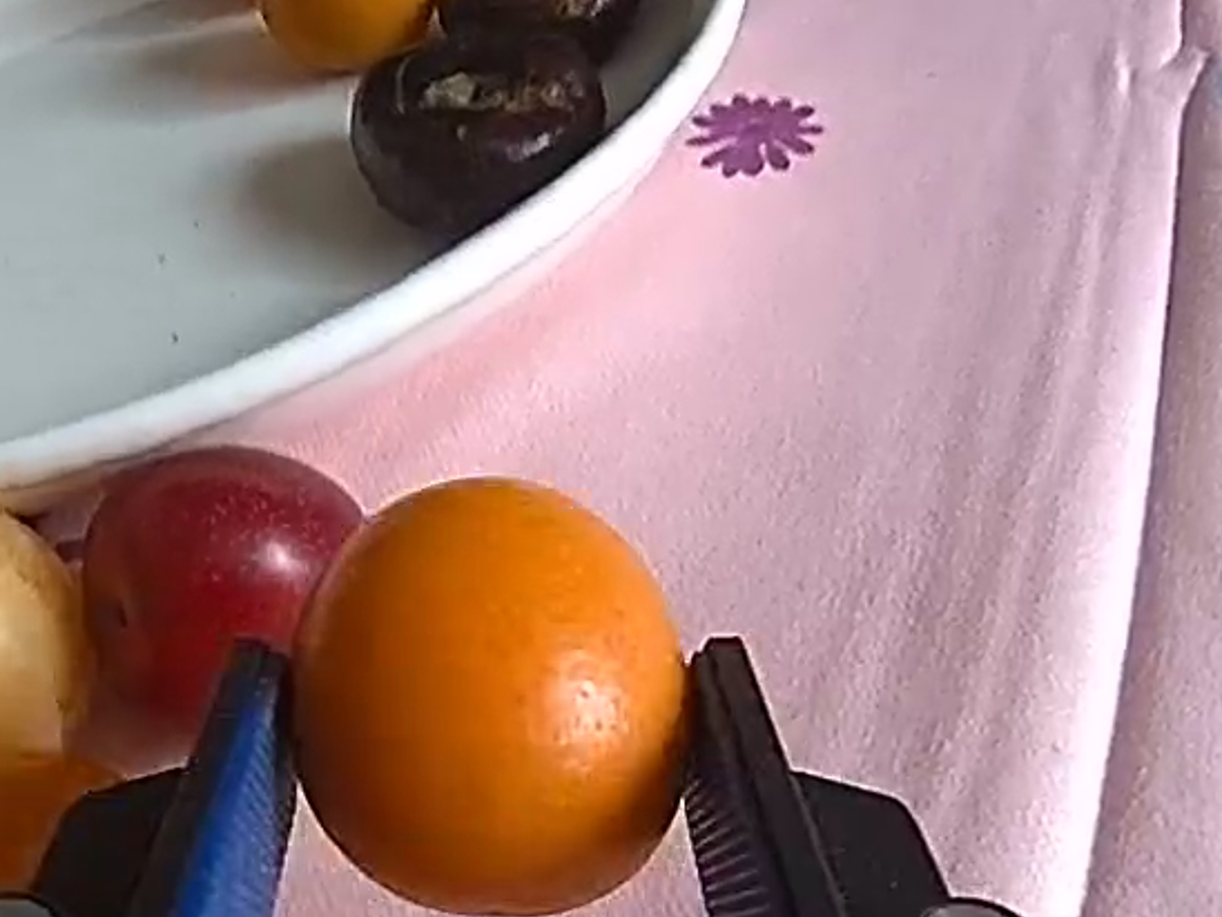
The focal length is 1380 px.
Input: Would a camera move just long enough to touch the smooth round orange @ (489, 659) be too short to touch the small red tomato-like fruit @ (206, 547)? Format: JSON
Output: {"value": "yes"}
Input: In a depth map from this camera where larger values mean farther, would the smooth round orange @ (489, 659) have a smaller value than the small red tomato-like fruit @ (206, 547)? Format: JSON
Output: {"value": "yes"}
Input: To centre the small red tomato-like fruit @ (206, 547) by trimming the frame, which side should I trim, left or right? Format: JSON
Output: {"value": "right"}
Input: A crop window starts centred on the image; to move it farther from the small red tomato-like fruit @ (206, 547), should it slide right or left? Format: JSON
Output: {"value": "right"}
